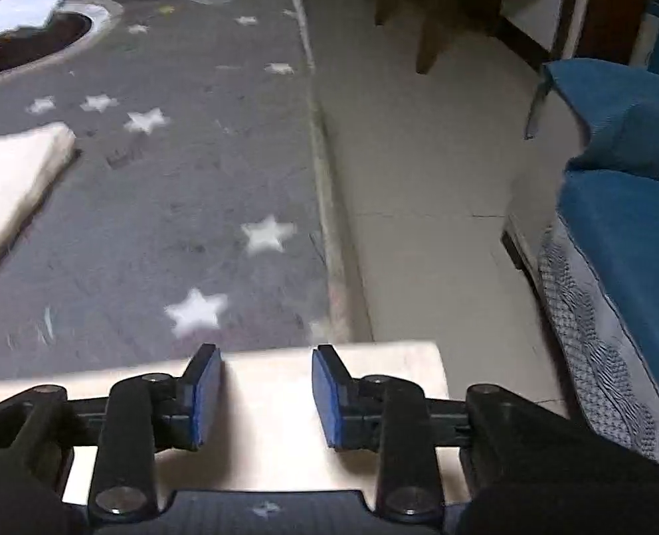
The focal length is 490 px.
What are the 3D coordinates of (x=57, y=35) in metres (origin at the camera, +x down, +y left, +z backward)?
(-0.249, 0.287, -0.428)

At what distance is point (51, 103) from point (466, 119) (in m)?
1.77

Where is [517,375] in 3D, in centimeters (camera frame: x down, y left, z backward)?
(23.7, -41.5, -101.3)

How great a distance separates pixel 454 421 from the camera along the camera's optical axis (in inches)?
3.67

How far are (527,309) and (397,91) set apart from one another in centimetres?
116.4

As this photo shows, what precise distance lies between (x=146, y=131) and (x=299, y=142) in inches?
3.84

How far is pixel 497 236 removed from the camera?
134.1 cm

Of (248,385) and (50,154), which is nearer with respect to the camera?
(248,385)

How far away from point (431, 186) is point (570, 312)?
0.70m

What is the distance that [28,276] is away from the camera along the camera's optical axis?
7.62 inches

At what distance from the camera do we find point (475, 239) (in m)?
1.33

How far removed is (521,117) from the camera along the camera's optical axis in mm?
1929

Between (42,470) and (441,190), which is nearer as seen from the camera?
(42,470)

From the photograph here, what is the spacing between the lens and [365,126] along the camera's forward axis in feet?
5.58

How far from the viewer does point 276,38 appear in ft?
1.41

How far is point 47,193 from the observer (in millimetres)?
235

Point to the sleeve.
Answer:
(396, 364)

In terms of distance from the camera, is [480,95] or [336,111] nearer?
[336,111]
